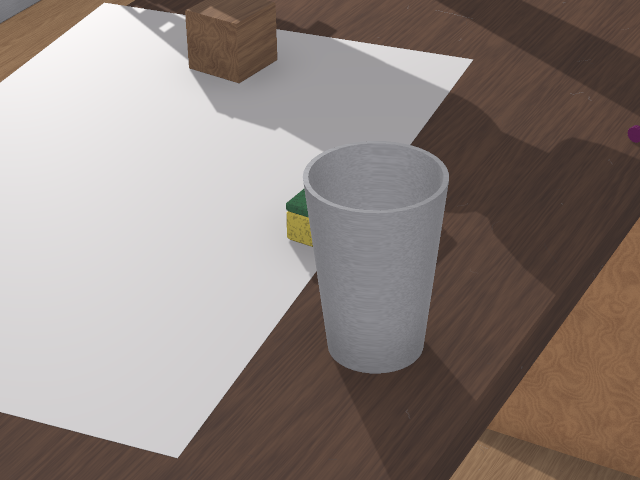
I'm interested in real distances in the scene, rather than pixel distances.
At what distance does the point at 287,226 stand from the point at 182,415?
19.0cm

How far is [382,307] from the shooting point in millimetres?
849

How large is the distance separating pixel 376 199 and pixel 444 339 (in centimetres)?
9.4

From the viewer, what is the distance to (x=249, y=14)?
1189 mm

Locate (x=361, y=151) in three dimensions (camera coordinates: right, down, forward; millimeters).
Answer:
(24, -51, 876)

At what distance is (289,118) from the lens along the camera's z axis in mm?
1150

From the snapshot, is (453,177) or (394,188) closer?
(394,188)

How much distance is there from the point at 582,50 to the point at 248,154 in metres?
0.313

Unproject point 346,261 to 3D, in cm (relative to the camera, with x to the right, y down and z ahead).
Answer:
(1.4, 1.2, 83.4)

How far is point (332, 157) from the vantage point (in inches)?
34.21

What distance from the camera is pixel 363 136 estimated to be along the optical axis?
3.685 ft

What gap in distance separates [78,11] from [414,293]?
8.675ft

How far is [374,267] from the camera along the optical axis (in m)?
0.831

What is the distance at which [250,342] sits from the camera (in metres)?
0.907

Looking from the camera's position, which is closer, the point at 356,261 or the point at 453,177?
the point at 356,261

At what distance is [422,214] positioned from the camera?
81.9 centimetres

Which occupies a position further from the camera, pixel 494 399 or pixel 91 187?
pixel 91 187
